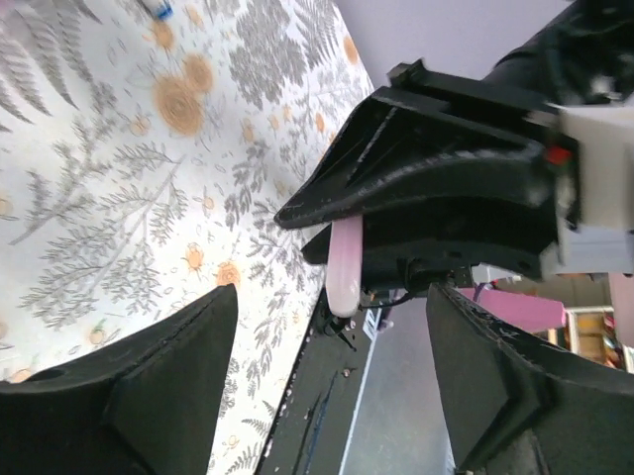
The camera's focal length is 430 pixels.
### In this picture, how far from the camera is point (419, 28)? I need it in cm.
around 61.5 centimeters

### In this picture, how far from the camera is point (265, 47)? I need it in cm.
around 44.4 centimeters

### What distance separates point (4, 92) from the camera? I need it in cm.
around 23.7 centimeters

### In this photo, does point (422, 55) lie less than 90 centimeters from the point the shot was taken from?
yes

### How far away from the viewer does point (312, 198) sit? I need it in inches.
around 8.1 inches

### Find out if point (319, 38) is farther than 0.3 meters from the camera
yes

